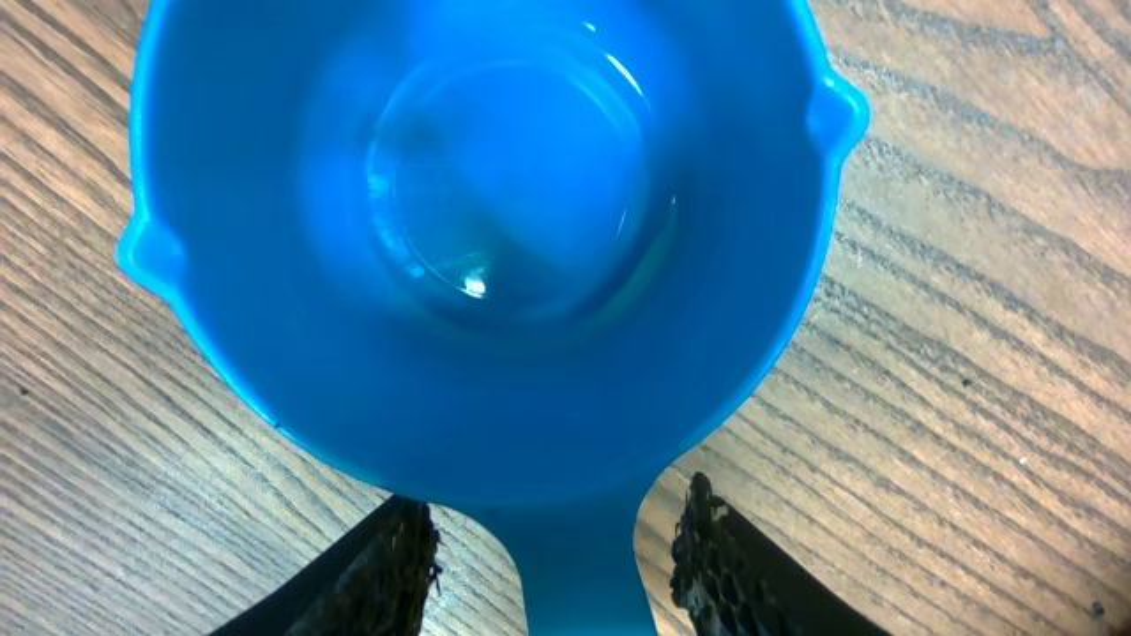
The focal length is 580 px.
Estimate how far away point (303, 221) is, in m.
0.099
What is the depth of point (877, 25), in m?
0.115
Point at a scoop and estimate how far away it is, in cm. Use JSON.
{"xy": [481, 228], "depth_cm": 11.6}
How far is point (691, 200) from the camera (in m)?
0.108
